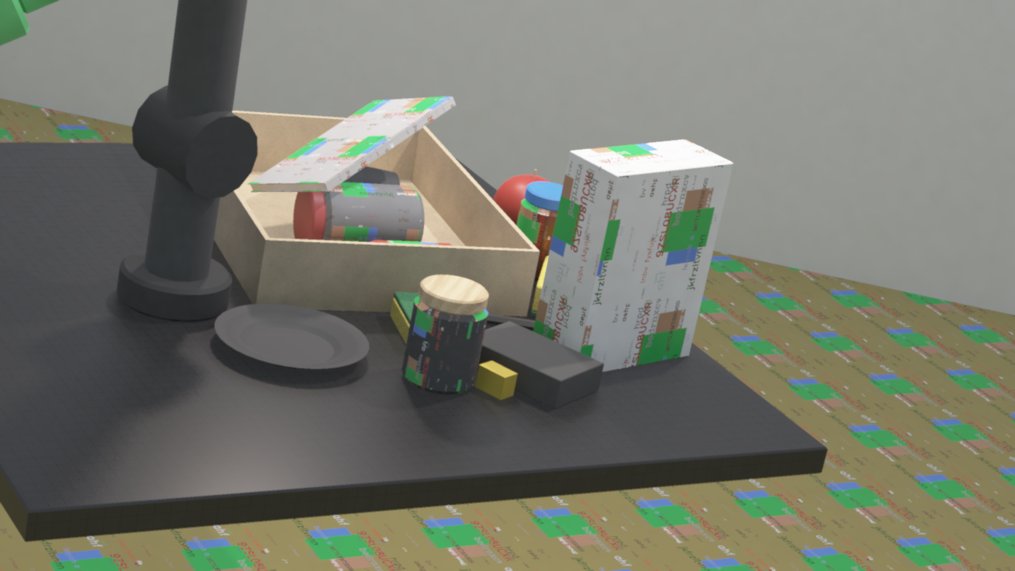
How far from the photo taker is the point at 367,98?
4.88 metres

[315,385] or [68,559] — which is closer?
[315,385]

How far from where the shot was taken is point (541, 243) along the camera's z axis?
2.51m

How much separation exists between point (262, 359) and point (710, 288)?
102.88 inches

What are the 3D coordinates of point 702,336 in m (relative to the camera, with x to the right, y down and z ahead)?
(0.380, 0.099, 4.434)

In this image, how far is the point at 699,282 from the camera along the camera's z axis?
2374 millimetres

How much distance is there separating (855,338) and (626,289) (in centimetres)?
235.1

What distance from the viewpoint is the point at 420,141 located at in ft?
8.97

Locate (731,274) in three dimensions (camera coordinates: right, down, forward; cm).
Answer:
(47.1, -2.2, 479.1)

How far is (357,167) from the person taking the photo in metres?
2.43

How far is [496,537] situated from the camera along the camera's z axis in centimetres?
349.6

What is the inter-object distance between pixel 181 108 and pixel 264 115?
1.563 feet

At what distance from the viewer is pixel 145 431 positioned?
79.23 inches

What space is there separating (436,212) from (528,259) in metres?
0.29

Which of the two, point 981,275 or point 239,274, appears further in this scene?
point 981,275

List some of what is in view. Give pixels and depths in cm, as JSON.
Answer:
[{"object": "jar", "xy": [359, 214], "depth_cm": 244.5}, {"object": "block", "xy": [496, 380], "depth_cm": 221.6}]

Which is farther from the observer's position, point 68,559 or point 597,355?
point 68,559

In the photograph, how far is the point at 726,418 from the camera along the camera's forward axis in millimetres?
2276
